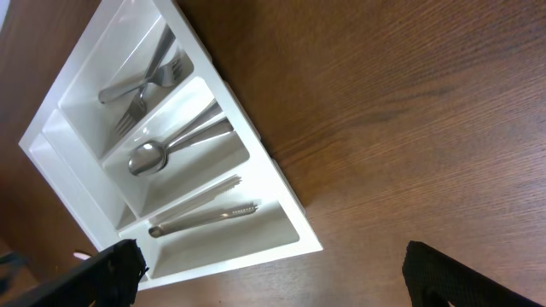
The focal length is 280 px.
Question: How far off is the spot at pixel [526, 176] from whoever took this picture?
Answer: That's 22.9 centimeters.

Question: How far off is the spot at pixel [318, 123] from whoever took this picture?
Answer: That's 28.8 centimeters.

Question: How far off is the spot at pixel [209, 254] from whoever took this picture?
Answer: That's 38.9 centimeters.

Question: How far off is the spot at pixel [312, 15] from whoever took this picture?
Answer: That's 25.1 centimeters.

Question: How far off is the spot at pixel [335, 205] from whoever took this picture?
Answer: That's 31.6 centimeters.

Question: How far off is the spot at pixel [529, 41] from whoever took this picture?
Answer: That's 19.8 centimeters.

